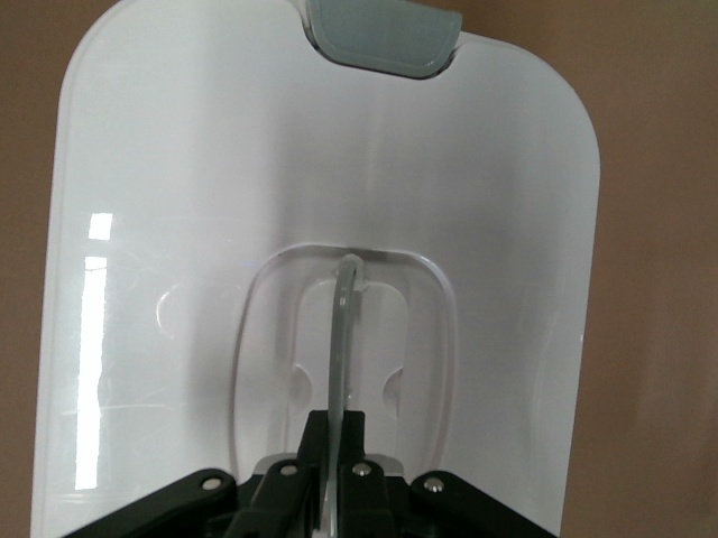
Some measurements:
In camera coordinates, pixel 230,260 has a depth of 0.184 m.
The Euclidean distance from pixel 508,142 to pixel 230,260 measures 0.139 m.
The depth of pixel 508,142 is 0.205 m.
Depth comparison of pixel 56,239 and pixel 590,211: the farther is pixel 590,211.
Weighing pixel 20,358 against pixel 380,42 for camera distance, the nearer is pixel 380,42.
